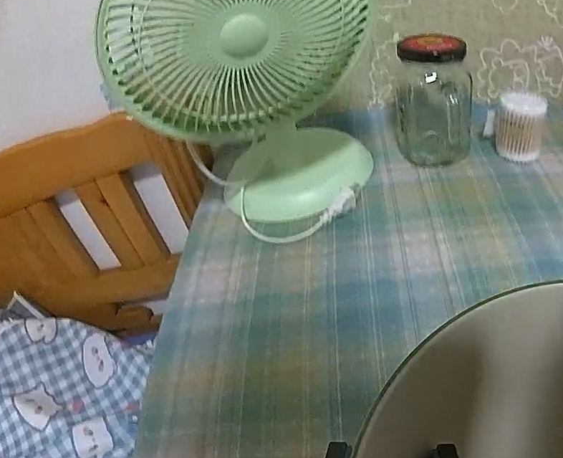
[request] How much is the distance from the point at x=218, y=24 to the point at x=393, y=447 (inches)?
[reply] 11.5 in
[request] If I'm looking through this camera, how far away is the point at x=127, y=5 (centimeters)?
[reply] 28.2 cm
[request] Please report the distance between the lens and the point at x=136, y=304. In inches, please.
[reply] 34.0 in
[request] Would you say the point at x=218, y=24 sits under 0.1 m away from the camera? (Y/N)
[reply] N
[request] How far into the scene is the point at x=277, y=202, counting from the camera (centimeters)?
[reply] 46.6 cm
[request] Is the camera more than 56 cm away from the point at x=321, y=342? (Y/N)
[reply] N
